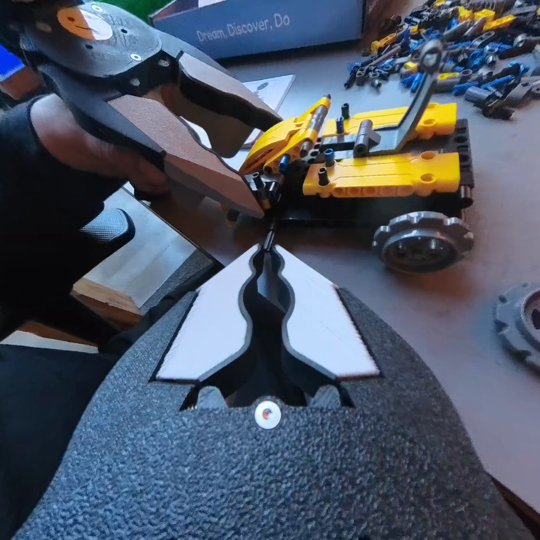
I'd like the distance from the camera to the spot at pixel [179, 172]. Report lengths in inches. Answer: 5.2
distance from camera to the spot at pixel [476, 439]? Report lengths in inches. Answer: 3.5
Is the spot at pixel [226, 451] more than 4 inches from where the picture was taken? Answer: No.
